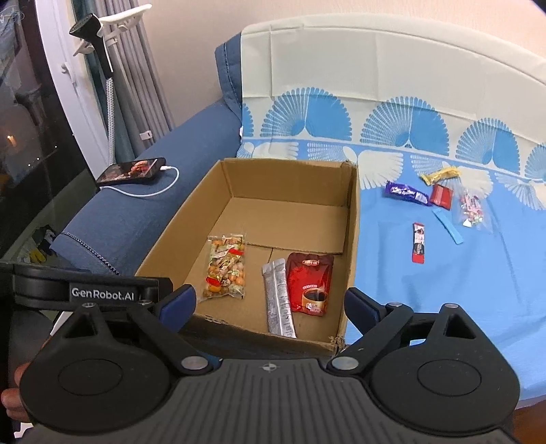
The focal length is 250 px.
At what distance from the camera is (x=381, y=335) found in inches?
2.68

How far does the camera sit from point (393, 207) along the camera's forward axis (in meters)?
0.534

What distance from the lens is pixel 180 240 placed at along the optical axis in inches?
16.47

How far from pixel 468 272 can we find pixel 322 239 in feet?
0.980

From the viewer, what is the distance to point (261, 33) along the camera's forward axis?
613mm

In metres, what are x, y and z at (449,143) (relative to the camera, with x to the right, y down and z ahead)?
(0.522, -0.247, 0.584)

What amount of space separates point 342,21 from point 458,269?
69.4 centimetres

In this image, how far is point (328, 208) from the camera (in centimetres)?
52.0

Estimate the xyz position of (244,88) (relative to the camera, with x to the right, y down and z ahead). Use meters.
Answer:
(-0.081, -0.427, 0.699)

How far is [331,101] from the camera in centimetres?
64.8

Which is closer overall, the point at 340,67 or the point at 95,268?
the point at 95,268

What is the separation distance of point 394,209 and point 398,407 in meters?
0.558

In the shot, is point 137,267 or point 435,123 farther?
point 435,123

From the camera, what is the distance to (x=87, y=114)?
2.790 ft

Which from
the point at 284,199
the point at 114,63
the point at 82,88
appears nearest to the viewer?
the point at 284,199

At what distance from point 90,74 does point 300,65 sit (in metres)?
0.815

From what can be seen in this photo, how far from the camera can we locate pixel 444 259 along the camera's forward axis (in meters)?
0.408

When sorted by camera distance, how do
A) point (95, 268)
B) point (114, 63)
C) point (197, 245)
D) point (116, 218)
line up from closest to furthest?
point (95, 268) < point (116, 218) < point (197, 245) < point (114, 63)

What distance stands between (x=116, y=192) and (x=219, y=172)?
0.222m

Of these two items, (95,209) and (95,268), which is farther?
(95,209)

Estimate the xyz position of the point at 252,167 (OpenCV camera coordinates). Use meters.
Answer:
(-0.038, -0.125, 0.522)

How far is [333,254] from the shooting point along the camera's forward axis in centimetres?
43.3

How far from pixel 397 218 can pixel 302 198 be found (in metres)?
0.213
